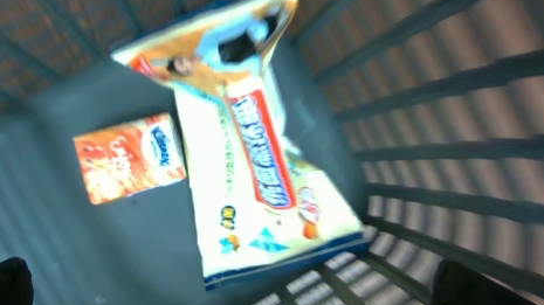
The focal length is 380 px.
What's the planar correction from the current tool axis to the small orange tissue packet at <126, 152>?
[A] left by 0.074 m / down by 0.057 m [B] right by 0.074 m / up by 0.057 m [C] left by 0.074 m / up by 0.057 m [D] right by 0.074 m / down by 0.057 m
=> A
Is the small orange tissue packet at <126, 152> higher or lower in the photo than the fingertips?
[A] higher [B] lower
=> A
